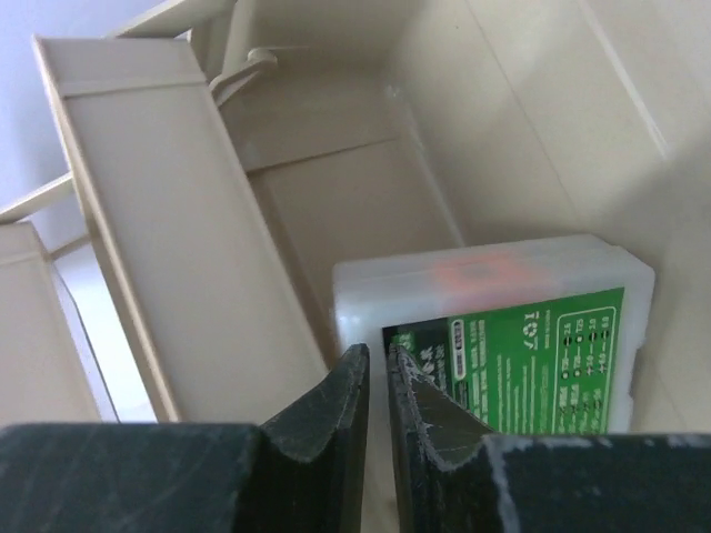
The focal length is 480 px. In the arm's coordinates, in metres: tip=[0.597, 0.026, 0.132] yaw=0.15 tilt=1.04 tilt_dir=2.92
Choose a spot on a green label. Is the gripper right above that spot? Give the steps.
Green label: at (519, 360)
Going straight down, the gripper lands at: (376, 358)
Offset right in the image: about 0.020 m
Offset up in the image: about -0.006 m
Image right, in the arm's axes = (cos(yaw), sin(yaw)) = (cos(0.15), sin(0.15)) = (0.989, 0.149)
Image up, in the arm's axes = (-sin(yaw), cos(yaw)) = (-0.149, 0.989)
Move = offset right * image right + offset up * image up = 0.020 * (0.989, 0.149) + (-0.006) * (-0.149, 0.989) = (0.021, -0.003) m
Target = tip + move = (0.597, 0.026) + (0.021, -0.003) = (0.618, 0.023) m
Distance to move = sqrt(0.021^2 + (-0.003)^2) = 0.021 m
Lined up (within 0.02 m)? 0.021 >= 0.02, so no
